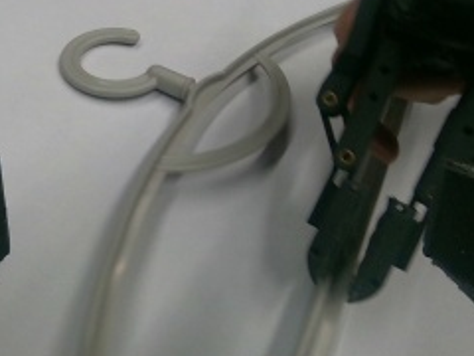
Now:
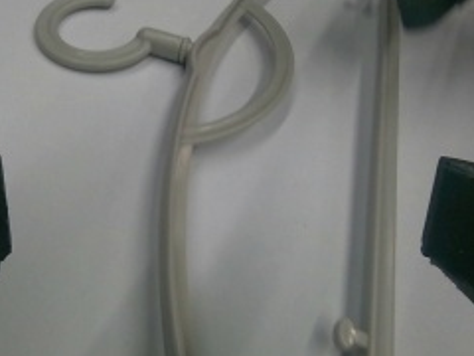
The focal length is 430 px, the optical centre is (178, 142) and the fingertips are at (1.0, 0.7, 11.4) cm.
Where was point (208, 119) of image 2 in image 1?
[191, 153]
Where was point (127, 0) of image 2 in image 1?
[150, 39]
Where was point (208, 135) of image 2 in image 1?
[181, 166]
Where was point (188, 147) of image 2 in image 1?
[161, 174]
